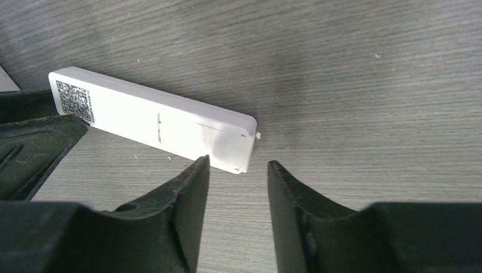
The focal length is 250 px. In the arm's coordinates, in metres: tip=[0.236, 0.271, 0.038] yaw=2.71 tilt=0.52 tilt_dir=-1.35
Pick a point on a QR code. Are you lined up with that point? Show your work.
QR code: at (74, 95)
Going straight down, the gripper lands at: (239, 161)
Gap right in the picture ≈ -0.122 m
Gap up in the picture ≈ 0.031 m
Picture right, in the arm's axes = (cos(yaw), sin(yaw)) = (cos(2.71), sin(2.71)) = (-0.908, 0.418)
Picture up, in the arm's axes = (-sin(yaw), cos(yaw)) = (-0.418, -0.908)
Move = gap right · picture right + gap up · picture up = -0.122 · (-0.908, 0.418) + 0.031 · (-0.418, -0.908) = (0.098, -0.079) m
New position = tip + move = (0.236, 0.271) + (0.098, -0.079) = (0.334, 0.192) m
Length of the move = √(0.098² + (-0.079)²) = 0.126 m
Lined up (within 0.02 m)? 0.126 ≥ 0.02, so no
